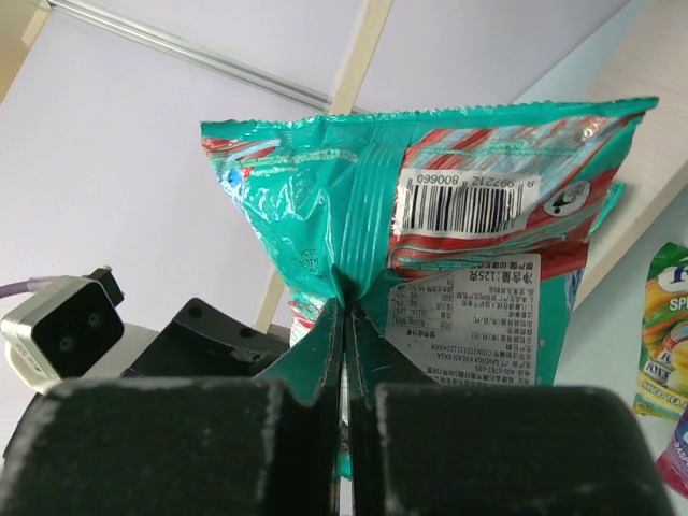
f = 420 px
> How far is the spot at pixel [382, 367] to the spot at pixel [561, 305]?
Options: 3 inches | 4 inches
3 inches
> How far into the scene is the spot at pixel [561, 305], counting from the camera?
Options: 5 inches | 2 inches | 1 inch
5 inches
> Looking at this photo, what's the depth of the spot at pixel [468, 68]?
Options: 20 inches | 30 inches | 13 inches | 9 inches
30 inches
> Has the spot at pixel [438, 70] got more than 60 inches of space between it and the camera?
Options: Yes | No
No
> How far off is the spot at pixel [438, 70] from the spot at pixel [569, 456]?
Options: 34 inches | 64 inches
34 inches
> Ranking the spot at pixel [382, 367] and the spot at pixel [467, 375] by distance from the camera, which comes out farther?
Options: the spot at pixel [382, 367] | the spot at pixel [467, 375]
the spot at pixel [467, 375]
